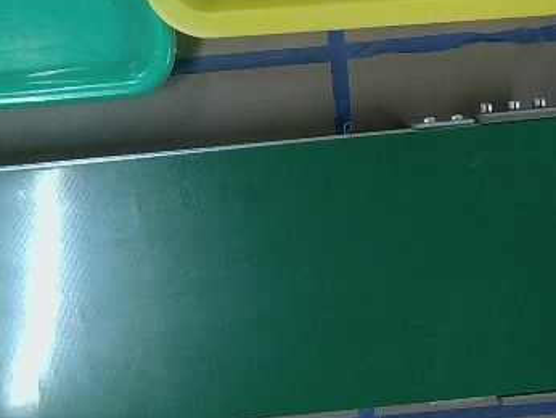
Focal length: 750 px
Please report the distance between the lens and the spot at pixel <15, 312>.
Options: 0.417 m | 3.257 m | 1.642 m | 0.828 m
0.417 m

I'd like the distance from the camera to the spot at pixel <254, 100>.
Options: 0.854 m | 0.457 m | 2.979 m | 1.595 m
0.457 m

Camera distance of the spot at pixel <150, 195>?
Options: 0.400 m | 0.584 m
0.400 m

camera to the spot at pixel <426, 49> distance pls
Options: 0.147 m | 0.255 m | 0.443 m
0.443 m

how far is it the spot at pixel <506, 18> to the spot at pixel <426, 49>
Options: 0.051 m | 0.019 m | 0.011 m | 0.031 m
0.051 m

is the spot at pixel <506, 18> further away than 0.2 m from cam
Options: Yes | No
Yes

